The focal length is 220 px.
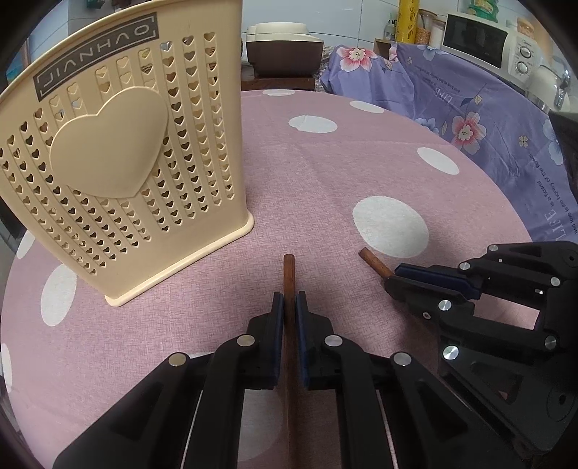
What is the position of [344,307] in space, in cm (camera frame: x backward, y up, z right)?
(-12.8, -4.0, 3.3)

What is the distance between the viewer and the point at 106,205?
0.08m

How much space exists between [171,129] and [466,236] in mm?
244

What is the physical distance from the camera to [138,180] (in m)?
0.08

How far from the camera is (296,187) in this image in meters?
0.19

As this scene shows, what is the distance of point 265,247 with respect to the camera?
15.4cm

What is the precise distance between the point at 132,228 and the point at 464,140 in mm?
813

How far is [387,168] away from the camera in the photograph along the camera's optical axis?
0.727 ft

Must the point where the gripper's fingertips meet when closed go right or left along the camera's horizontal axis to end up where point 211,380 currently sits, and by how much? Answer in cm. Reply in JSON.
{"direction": "left", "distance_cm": 2.4}

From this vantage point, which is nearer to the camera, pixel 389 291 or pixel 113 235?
pixel 113 235

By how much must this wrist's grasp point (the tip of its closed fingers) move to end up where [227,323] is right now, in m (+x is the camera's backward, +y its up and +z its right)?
(0.010, -0.013, -0.037)

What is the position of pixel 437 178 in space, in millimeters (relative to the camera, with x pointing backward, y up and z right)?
(-220, 78, 181)

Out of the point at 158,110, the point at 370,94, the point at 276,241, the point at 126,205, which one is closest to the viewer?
the point at 158,110

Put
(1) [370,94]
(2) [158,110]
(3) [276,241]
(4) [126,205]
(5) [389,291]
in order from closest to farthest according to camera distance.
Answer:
(2) [158,110] < (4) [126,205] < (5) [389,291] < (3) [276,241] < (1) [370,94]

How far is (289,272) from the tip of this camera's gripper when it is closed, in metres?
0.02

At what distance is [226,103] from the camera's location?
85 mm

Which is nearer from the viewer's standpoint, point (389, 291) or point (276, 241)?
point (389, 291)

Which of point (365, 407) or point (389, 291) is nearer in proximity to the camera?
point (365, 407)

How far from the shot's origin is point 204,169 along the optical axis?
4.16 inches

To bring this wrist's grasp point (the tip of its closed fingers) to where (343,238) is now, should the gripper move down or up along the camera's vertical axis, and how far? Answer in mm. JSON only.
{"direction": "up", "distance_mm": 38}

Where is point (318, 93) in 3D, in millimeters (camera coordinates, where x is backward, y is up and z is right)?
(-403, 326, 62)

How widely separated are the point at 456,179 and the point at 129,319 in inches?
14.73

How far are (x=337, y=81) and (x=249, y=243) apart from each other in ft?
2.11

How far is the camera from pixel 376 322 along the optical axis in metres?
0.12

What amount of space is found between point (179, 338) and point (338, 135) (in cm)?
28.2

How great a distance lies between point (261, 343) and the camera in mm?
79

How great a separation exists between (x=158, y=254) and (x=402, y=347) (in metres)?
0.16
